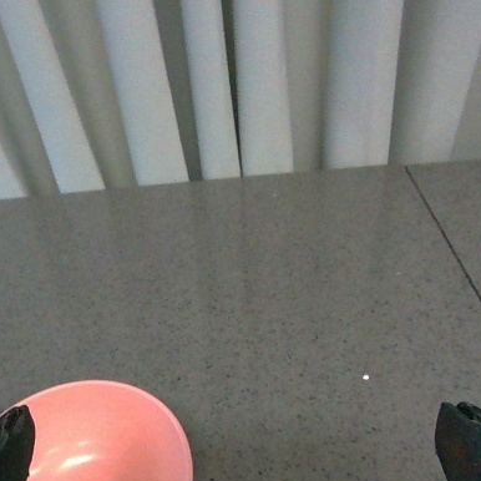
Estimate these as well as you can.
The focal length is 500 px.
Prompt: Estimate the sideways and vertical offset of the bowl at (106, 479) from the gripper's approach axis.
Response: 55mm left and 185mm down

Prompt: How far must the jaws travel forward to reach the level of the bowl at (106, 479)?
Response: 142mm

